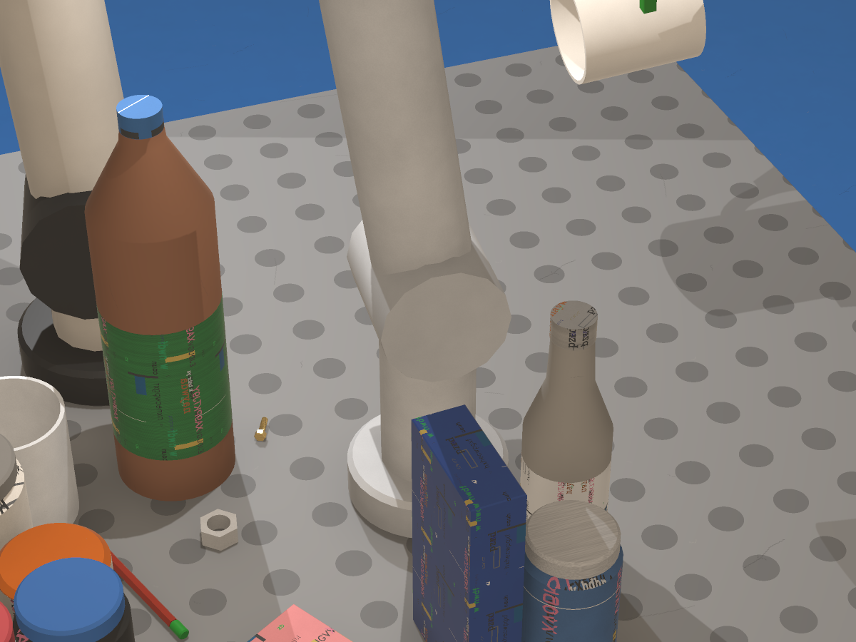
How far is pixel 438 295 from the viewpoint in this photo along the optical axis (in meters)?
1.30

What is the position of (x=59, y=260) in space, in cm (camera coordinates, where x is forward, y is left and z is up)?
(146.0, 27.2, 4.5)

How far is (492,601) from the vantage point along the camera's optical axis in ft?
4.05

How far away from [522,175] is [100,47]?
1.674 feet

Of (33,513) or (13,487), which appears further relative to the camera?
(33,513)

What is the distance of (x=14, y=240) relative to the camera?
67.54 inches

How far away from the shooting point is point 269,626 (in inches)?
51.74

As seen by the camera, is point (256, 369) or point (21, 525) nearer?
point (21, 525)

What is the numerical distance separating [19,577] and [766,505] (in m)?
0.55

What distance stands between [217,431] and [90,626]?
309 mm

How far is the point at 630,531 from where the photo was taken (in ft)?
4.68

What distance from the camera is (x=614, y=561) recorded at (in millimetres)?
1240

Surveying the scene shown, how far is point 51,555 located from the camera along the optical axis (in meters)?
1.25

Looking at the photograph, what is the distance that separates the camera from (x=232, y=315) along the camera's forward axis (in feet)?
5.35

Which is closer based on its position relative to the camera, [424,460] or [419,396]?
[424,460]

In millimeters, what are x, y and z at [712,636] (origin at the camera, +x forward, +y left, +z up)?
(1346, -193, -215)

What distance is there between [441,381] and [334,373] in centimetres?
22.6

